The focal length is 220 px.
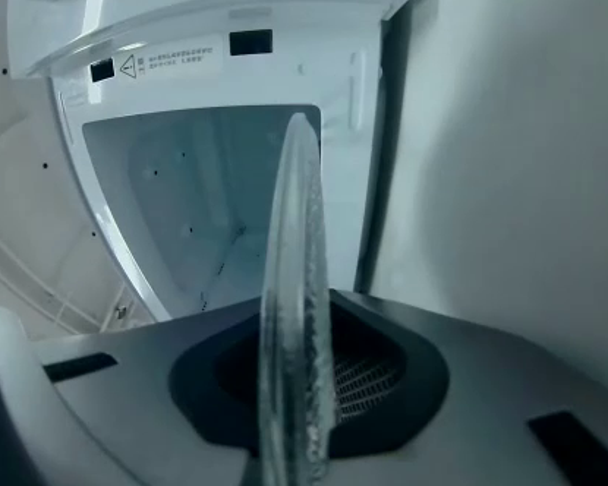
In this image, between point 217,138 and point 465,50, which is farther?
point 217,138

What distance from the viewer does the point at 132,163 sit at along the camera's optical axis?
6.83 inches

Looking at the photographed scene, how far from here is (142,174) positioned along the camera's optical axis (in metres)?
0.199

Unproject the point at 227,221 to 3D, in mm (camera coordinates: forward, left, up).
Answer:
(429, 151, 38)

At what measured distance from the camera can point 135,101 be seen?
0.319 feet

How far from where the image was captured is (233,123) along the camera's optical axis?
330 mm

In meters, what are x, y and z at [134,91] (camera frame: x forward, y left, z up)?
(0.093, 0.104, 0.083)

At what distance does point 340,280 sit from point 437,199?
0.108 m

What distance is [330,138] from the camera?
10.9 centimetres

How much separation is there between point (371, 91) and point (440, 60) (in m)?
0.037

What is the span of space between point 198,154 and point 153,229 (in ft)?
0.510

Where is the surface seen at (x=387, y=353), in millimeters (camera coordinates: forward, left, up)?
(74, -28, -39)

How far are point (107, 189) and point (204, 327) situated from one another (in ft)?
0.521

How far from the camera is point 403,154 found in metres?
0.117

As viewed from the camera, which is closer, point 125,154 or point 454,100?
point 454,100

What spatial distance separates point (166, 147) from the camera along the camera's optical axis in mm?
239

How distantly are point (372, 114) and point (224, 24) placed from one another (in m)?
0.089

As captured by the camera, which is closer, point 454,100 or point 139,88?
point 454,100

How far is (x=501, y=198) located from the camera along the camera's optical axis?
0.167ft

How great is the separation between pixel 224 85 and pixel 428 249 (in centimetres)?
13.3

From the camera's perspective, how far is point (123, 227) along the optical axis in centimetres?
17.3

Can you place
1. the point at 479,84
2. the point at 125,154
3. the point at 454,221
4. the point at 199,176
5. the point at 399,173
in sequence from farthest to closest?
the point at 199,176 > the point at 125,154 > the point at 399,173 > the point at 454,221 > the point at 479,84

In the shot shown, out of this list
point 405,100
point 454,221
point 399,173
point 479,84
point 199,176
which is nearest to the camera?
point 479,84
